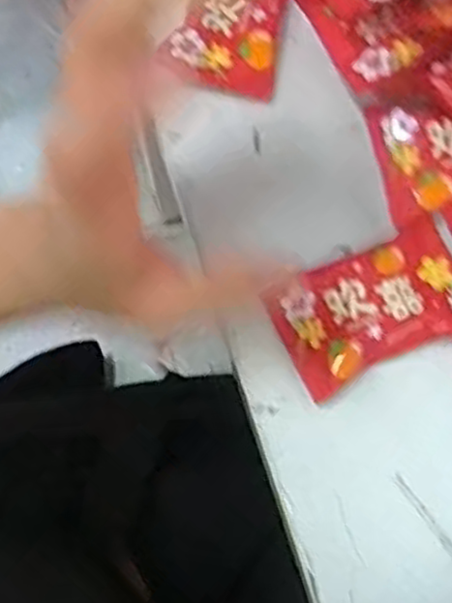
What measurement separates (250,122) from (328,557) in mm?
193

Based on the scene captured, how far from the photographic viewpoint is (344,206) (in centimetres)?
36.6

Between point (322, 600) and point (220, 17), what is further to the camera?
point (220, 17)

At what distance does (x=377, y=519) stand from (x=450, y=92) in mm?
179

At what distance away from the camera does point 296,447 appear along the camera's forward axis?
12.29 inches

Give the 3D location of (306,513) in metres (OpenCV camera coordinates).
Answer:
(0.033, 0.088, 0.307)

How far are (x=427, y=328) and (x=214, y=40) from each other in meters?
0.159

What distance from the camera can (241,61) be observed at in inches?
13.38

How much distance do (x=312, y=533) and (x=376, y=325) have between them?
0.293 feet

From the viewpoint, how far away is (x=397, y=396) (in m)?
0.318

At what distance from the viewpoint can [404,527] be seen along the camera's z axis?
306 millimetres

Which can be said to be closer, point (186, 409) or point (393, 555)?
point (393, 555)

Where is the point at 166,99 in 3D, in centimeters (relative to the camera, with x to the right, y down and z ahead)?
(-2.7, -9.3, 33.8)

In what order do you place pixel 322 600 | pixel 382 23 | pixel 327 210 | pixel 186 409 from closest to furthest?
pixel 322 600 → pixel 382 23 → pixel 327 210 → pixel 186 409

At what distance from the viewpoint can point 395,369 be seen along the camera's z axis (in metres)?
0.319

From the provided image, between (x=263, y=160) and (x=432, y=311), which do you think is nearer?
(x=432, y=311)

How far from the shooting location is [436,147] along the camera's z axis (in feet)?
1.057

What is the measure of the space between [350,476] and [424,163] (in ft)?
0.450

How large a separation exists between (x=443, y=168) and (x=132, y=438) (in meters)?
0.235

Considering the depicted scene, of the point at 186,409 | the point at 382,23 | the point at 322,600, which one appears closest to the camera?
the point at 322,600

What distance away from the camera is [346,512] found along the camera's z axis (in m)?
0.307

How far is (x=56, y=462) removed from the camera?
431 mm

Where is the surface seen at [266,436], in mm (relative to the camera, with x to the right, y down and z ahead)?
(17, 57, 311)
